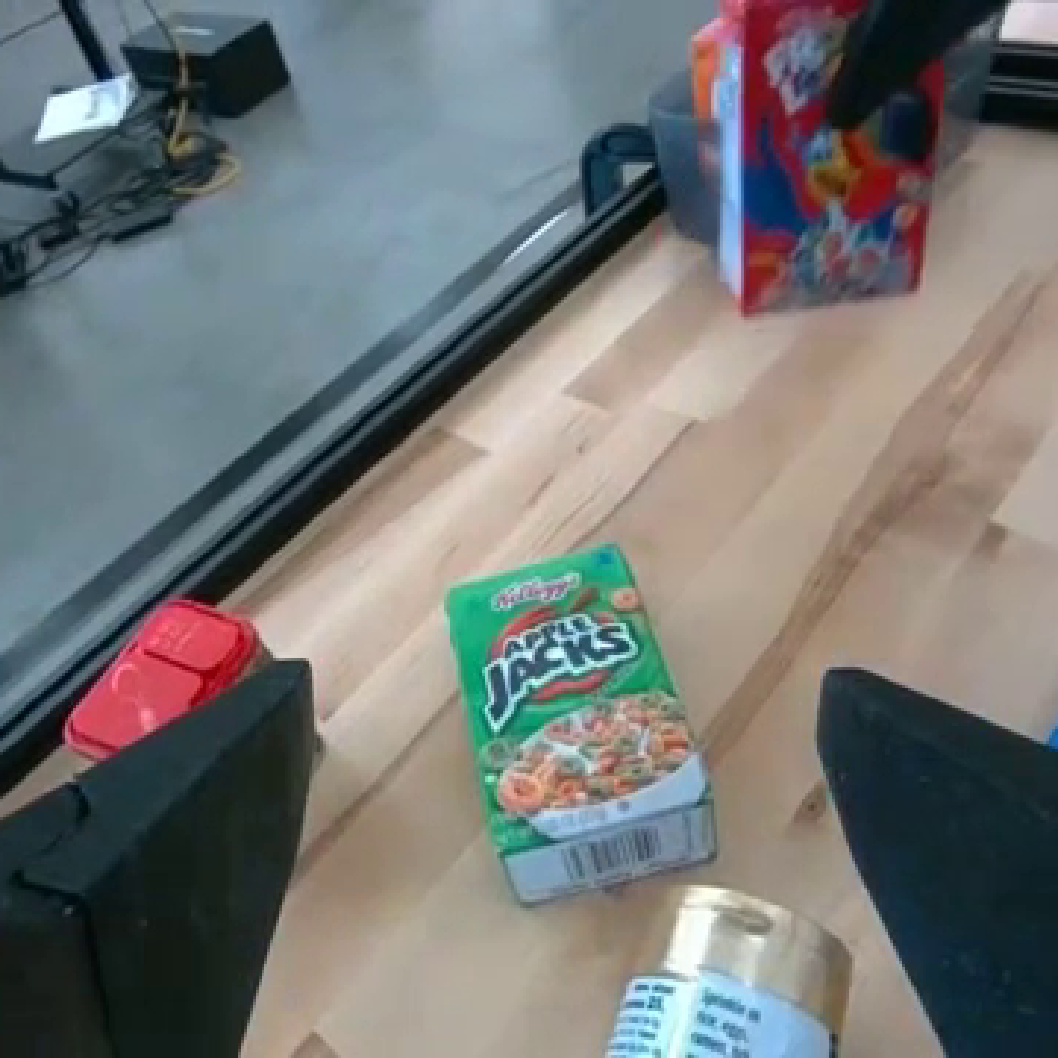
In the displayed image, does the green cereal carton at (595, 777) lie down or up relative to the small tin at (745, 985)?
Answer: Up.
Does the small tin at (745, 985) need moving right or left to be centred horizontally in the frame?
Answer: Left.
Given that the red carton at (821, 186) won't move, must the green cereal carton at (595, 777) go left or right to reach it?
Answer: Right.
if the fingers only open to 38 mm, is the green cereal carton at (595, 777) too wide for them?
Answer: Yes.
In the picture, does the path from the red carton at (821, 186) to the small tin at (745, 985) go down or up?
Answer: Down.
